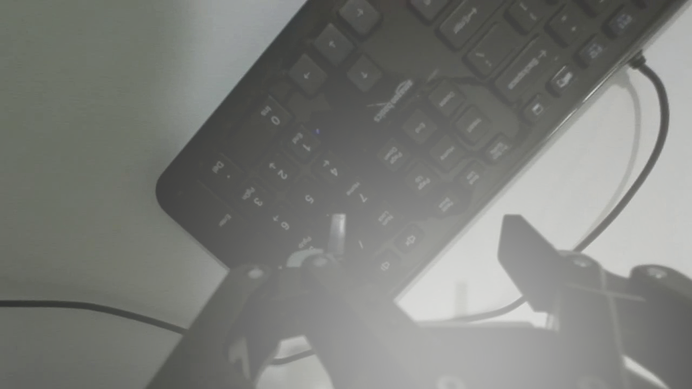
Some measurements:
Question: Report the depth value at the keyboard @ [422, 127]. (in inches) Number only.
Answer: 7.8

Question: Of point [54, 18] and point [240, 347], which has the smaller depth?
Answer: point [240, 347]

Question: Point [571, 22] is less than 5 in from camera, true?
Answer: no

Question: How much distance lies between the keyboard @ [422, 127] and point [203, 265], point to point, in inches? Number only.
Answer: 5.7

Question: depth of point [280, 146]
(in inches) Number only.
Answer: 7.9

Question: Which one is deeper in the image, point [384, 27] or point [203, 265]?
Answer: point [203, 265]

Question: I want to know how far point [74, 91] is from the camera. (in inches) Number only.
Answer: 8.0

